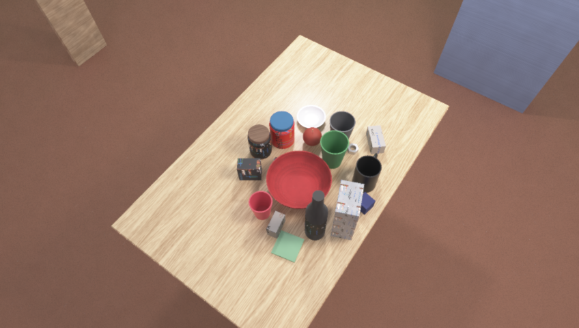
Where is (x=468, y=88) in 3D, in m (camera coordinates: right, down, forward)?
(1.004, -0.424, 2.268)

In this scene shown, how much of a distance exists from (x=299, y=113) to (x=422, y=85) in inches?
46.84

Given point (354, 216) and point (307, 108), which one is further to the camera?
point (307, 108)

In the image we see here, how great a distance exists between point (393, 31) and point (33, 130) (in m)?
2.158

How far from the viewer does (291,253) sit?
3.752 ft

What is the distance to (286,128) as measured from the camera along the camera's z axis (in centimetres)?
124.0

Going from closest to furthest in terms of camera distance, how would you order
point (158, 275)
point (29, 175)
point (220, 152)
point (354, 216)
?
point (354, 216)
point (220, 152)
point (158, 275)
point (29, 175)

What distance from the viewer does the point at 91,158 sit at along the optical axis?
207.3 centimetres

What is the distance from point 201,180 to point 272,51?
4.569 ft

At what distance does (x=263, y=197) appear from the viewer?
1.186m

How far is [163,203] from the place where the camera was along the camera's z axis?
1.237m

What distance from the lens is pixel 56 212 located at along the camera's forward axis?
192.2 cm

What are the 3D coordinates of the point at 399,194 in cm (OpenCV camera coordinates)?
(53.1, 14.6, 194.2)

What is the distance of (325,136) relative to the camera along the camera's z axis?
123.8 centimetres

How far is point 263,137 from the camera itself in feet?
4.041

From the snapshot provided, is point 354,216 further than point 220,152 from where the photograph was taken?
No

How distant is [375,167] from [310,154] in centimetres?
20.2

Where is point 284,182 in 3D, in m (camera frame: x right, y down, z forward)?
(-0.016, 0.059, 1.262)

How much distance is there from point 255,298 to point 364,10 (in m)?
2.135

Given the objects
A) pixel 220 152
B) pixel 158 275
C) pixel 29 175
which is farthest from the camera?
pixel 29 175

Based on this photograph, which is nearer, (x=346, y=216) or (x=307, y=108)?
(x=346, y=216)

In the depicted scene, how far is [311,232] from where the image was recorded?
3.690 ft

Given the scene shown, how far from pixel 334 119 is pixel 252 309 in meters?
0.625
